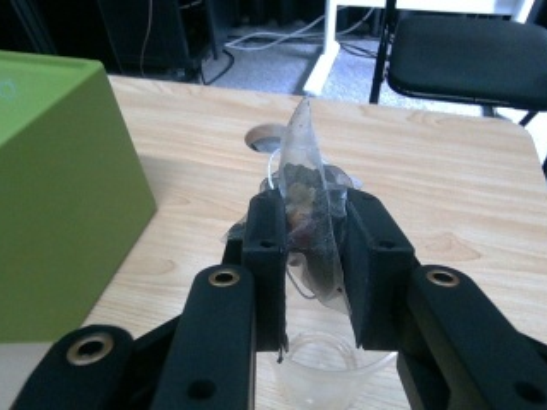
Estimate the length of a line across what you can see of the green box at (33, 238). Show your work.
Actual span ~ 17.1 cm
Edges: (33, 55), (33, 340)
Apparent span = 340 - 55 = 285 px
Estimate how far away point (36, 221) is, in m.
0.193
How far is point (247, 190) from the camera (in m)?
0.322
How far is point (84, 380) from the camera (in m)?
0.051
